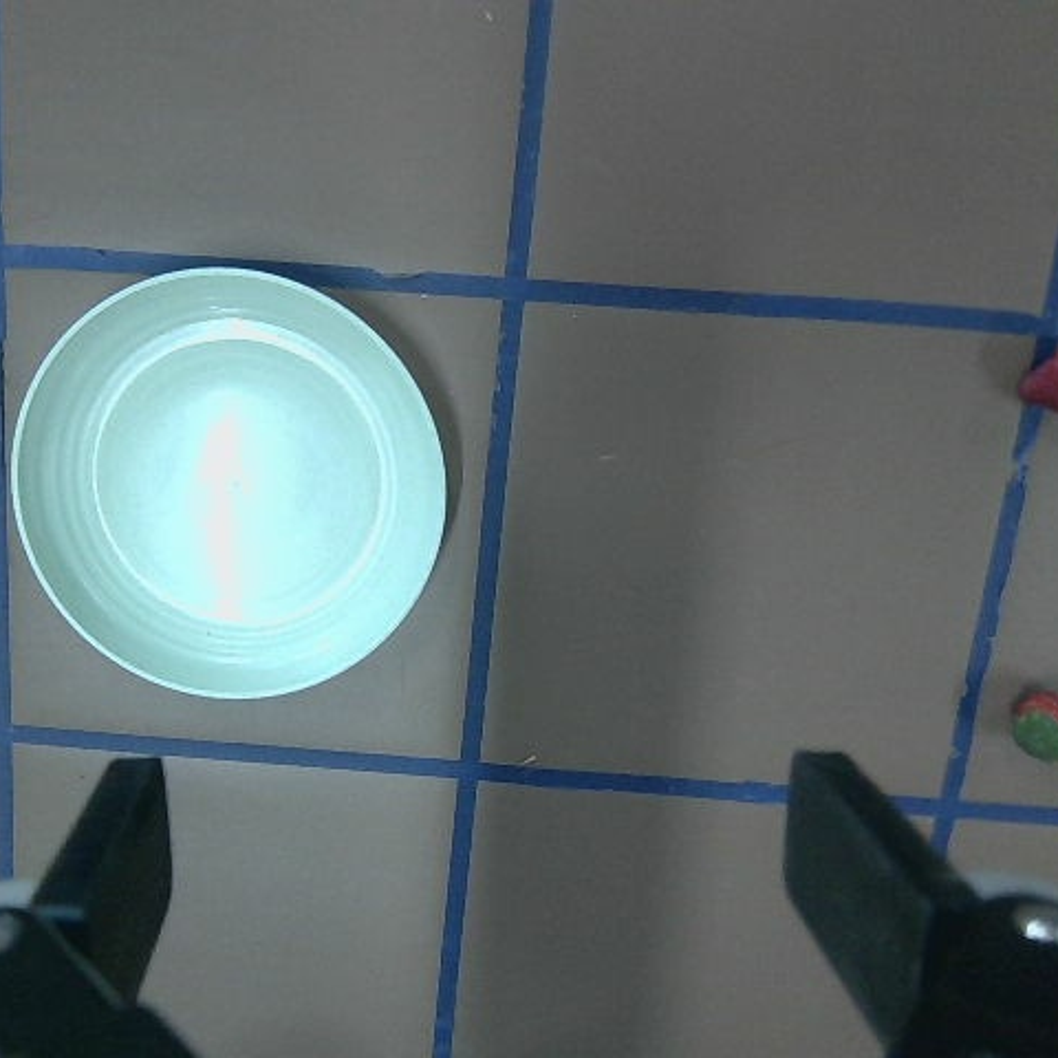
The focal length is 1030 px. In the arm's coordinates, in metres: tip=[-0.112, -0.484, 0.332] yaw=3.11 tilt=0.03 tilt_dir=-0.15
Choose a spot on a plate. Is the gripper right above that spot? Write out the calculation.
Plate: at (230, 474)
Spot straight below the gripper: (461, 464)
Offset right in the image ≈ -0.108 m
Offset up in the image ≈ -0.003 m
Image right, in the arm's axes = (cos(yaw), sin(yaw)) = (cos(3.11), sin(3.11)) = (-1.000, 0.032)
Image up, in the arm's axes = (-sin(yaw), cos(yaw)) = (-0.032, -1.000)
Move = offset right × image right + offset up × image up = -0.108 × (-1.000, 0.032) + (-0.003) × (-0.032, -1.000) = (0.108, 0.000) m
Goal = tip + move = (-0.112, -0.484) + (0.108, 0.000) = (-0.004, -0.484) m
Distance to move = √(0.108² + 0.000²) = 0.108 m
Lined up (within 0.02 m)? 0.108 ≥ 0.02, so no
